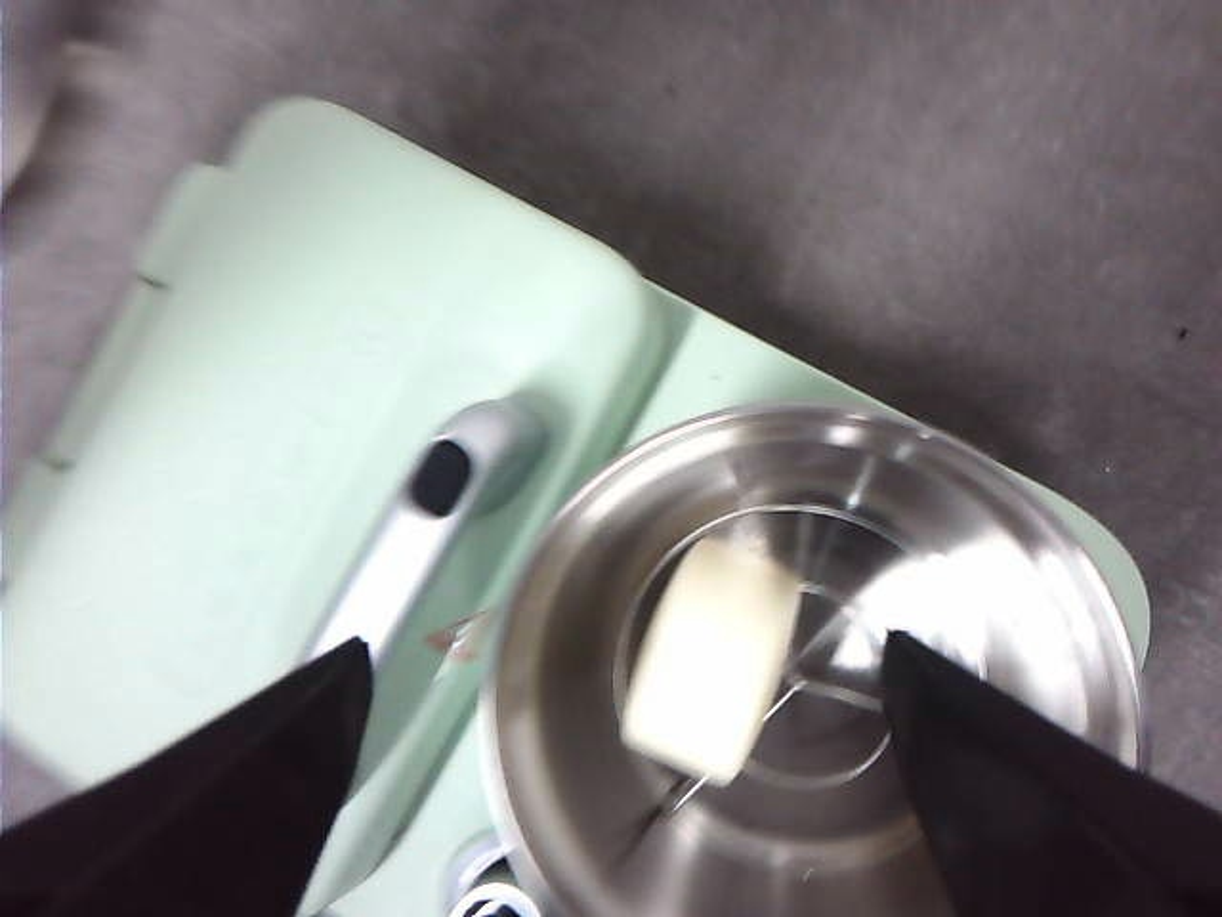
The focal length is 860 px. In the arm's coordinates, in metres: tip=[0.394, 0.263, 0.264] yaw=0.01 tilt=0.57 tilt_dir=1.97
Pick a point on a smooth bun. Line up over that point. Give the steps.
Smooth bun: at (709, 658)
Where the gripper would land: (714, 630)
Offset right in the image ≈ -0.001 m
Offset up in the image ≈ -0.006 m
Image right, in the arm's axes = (cos(yaw), sin(yaw)) = (cos(0.01), sin(0.01)) = (1.000, 0.010)
Image up, in the arm's axes = (-sin(yaw), cos(yaw)) = (-0.010, 1.000)
Move = offset right × image right + offset up × image up = -0.001 × (1.000, 0.010) + (-0.006) × (-0.010, 1.000) = (-0.001, -0.006) m
New position = tip + move = (0.394, 0.263) + (-0.001, -0.006) = (0.393, 0.257) m
Distance to move = √((-0.001)² + (-0.006)²) = 0.006 m
Lined up to begin with (within 0.02 m)? 0.006 < 0.02, so yes
